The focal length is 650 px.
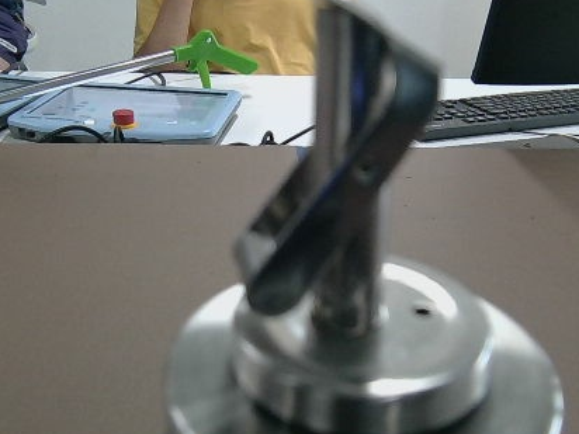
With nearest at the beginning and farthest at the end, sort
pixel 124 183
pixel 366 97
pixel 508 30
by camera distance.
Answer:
pixel 366 97
pixel 124 183
pixel 508 30

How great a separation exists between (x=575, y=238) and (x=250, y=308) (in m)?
0.397

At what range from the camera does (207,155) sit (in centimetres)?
60.8

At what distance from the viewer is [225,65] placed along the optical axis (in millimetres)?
1097

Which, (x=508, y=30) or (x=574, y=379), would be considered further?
(x=508, y=30)

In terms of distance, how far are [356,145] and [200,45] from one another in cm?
96.5

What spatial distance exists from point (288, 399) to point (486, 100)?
1057 mm

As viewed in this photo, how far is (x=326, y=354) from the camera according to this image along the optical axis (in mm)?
145

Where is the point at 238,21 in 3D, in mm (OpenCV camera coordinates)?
(-108, -411, 1373)

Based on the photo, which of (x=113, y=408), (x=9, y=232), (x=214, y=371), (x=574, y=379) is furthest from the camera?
(x=9, y=232)

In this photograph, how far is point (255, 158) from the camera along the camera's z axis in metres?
0.605

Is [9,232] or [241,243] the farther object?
[9,232]

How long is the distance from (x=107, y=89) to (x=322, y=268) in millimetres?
976

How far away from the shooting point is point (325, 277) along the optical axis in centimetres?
15.0

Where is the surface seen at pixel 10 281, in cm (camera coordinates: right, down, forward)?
(-17.2, 4.0, 40.2)

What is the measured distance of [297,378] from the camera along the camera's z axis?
0.462 ft

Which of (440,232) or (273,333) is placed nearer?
(273,333)

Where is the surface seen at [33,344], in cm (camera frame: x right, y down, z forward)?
(-13.7, 6.8, 34.6)

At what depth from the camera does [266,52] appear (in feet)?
4.491

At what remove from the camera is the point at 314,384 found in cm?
13.9

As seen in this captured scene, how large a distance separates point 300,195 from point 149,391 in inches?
7.91

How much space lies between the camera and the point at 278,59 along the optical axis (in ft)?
4.504

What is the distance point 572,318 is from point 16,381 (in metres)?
0.313
